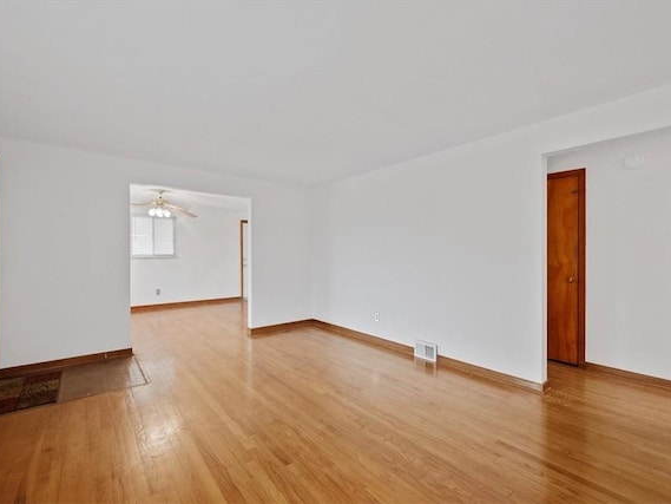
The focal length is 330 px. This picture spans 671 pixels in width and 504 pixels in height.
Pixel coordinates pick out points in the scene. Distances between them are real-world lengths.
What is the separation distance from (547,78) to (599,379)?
9.54ft

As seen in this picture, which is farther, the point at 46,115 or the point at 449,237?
the point at 449,237

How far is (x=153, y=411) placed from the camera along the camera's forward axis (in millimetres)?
2591

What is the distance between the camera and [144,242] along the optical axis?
7.21m

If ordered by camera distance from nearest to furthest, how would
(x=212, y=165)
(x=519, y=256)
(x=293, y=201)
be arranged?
(x=519, y=256) → (x=212, y=165) → (x=293, y=201)

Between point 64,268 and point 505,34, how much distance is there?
4.63m

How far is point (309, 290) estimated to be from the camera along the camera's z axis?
5.84 m

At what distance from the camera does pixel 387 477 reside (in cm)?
183

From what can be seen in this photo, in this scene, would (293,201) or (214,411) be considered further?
(293,201)

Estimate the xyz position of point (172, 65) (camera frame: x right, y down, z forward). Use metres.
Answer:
(-1.02, -1.17, 2.03)

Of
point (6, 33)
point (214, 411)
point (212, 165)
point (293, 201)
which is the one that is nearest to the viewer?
point (6, 33)

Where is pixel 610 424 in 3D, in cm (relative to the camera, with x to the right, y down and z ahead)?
(201, 126, 240)

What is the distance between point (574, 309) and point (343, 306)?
2.99 metres

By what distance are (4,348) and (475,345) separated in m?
4.90

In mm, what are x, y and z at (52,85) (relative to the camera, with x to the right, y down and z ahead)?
(-2004, -1176, 2282)

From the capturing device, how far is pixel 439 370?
11.7ft

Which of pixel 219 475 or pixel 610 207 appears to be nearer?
pixel 219 475

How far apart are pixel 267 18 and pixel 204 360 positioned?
3470 mm

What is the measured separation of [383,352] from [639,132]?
10.7 ft

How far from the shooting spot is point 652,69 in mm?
2142

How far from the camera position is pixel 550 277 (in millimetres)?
3841

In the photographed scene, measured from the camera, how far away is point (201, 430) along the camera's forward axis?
90.7 inches

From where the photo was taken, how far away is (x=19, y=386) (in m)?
3.05
